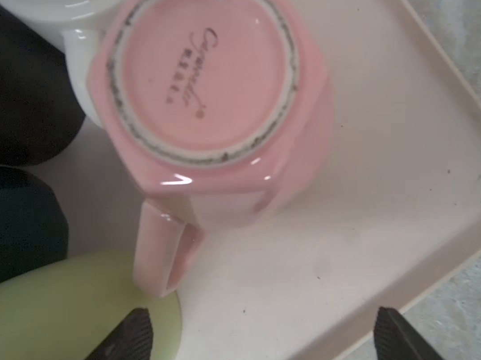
**Question:** Working right-to-left across the frame, which of the pink mug at (205, 88) and the green mug at (33, 320) gets handled last, the pink mug at (205, 88) or the green mug at (33, 320)?
**Answer:** The green mug.

**Question:** Placing a thin print of this photo face down on a lightbox and looking down through the paper, which side would the green mug at (33, 320) appear on: right or left?
**Answer:** Right.

**Question:** Sweeping upward from the bottom border of the picture, would the green mug at (33, 320) be reached after the pink mug at (205, 88)?
**Answer:** No.

